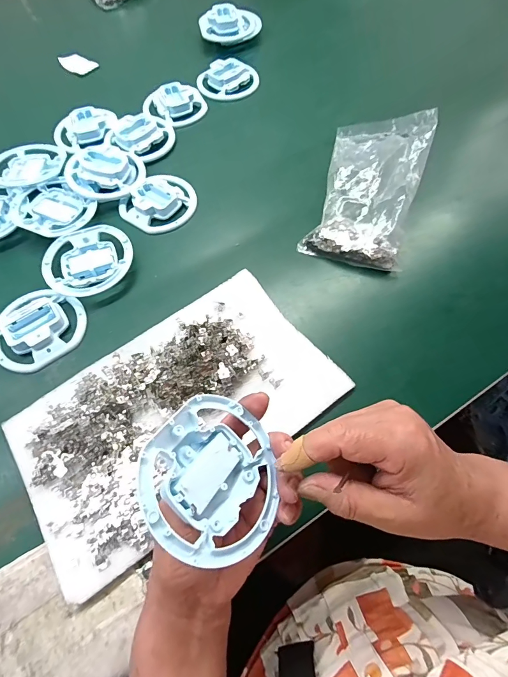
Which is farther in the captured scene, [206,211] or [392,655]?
[206,211]

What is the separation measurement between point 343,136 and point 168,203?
26.6 centimetres

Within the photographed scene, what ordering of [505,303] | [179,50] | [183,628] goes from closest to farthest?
1. [183,628]
2. [505,303]
3. [179,50]

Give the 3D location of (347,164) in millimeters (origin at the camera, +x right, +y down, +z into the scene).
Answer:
(124, -230, 475)

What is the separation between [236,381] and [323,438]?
16.5 cm

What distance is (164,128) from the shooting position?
1.872 feet

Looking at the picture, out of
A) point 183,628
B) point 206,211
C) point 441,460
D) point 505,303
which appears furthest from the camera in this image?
point 206,211

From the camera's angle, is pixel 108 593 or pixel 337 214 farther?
pixel 337 214

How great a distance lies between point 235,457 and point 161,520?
7.0cm

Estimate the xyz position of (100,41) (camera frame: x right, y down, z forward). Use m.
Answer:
(-0.309, -0.599, 0.722)

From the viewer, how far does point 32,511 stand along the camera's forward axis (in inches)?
12.90

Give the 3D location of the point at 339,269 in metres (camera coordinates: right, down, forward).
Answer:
(0.109, -0.088, 0.454)

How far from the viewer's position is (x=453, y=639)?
28.0cm

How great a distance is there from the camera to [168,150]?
55.8cm

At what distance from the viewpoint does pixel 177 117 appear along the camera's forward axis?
595mm

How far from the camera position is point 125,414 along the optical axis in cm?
35.7

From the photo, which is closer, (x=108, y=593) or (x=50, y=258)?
(x=108, y=593)

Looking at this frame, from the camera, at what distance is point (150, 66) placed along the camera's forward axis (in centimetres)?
67.3

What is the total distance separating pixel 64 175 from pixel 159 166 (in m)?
0.132

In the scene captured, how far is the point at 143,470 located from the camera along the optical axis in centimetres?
21.5

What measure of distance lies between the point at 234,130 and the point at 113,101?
0.231m

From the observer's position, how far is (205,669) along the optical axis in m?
0.247

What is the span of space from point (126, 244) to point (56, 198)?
0.480 ft
